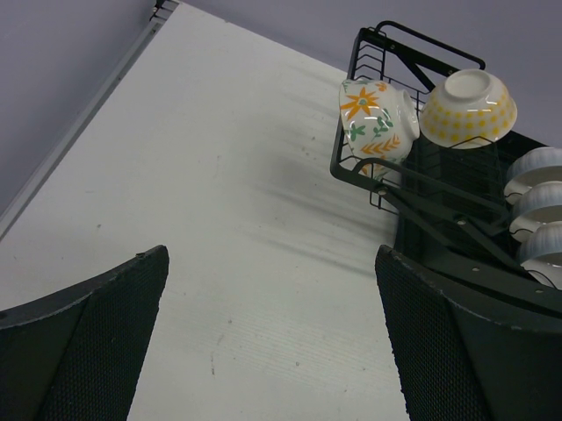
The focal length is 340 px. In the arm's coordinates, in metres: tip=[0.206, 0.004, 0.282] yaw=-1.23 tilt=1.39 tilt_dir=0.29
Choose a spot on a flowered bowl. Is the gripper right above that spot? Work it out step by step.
Flowered bowl: at (379, 118)
Where the gripper would land: (206, 359)
Offset right in the picture ≈ 0.125 m
Offset up in the picture ≈ 0.193 m
Picture right, in the arm's axes = (cos(yaw), sin(yaw)) = (cos(-1.23), sin(-1.23)) = (0.334, -0.942)
Picture up, in the arm's axes = (-sin(yaw), cos(yaw)) = (0.942, 0.334)
Move = offset right × picture right + offset up × picture up = 0.125 × (0.334, -0.942) + 0.193 × (0.942, 0.334) = (0.224, -0.053) m
Goal = tip + move = (0.206, 0.004) + (0.224, -0.053) = (0.430, -0.049) m
Length of the move = √(0.224² + (-0.053)²) = 0.230 m
Lined up (within 0.02 m)? 0.230 ≥ 0.02, so no
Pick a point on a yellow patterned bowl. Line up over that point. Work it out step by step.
Yellow patterned bowl: at (469, 111)
Where the gripper would land: (206, 359)
Offset right in the picture ≈ 0.268 m
Offset up in the picture ≈ 0.263 m
Picture right, in the arm's axes = (cos(yaw), sin(yaw)) = (cos(-1.23), sin(-1.23)) = (0.334, -0.942)
Picture up, in the arm's axes = (-sin(yaw), cos(yaw)) = (0.942, 0.334)
Move = offset right × picture right + offset up × picture up = 0.268 × (0.334, -0.942) + 0.263 × (0.942, 0.334) = (0.337, -0.165) m
Goal = tip + move = (0.206, 0.004) + (0.337, -0.165) = (0.543, -0.161) m
Length of the move = √(0.337² + (-0.165)²) = 0.375 m
Lined up before the move (within 0.02 m)? 0.375 ≥ 0.02, so no
